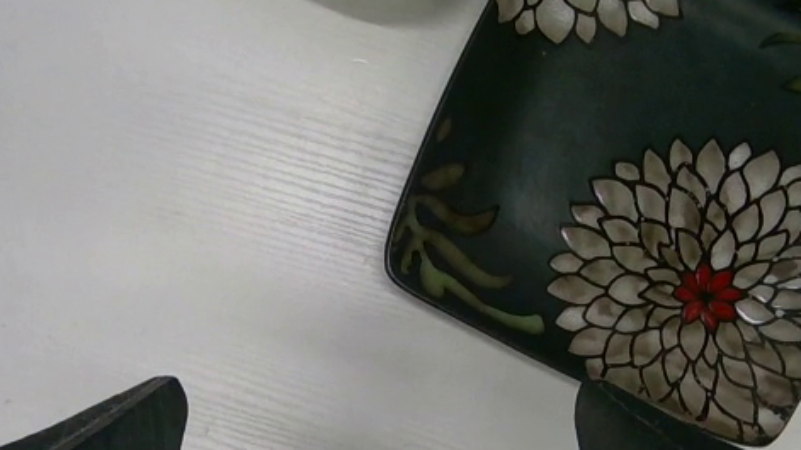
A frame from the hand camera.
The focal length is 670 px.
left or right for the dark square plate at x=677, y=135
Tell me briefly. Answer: From what I can see, right.
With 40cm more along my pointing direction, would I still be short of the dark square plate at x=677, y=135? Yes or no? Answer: No.
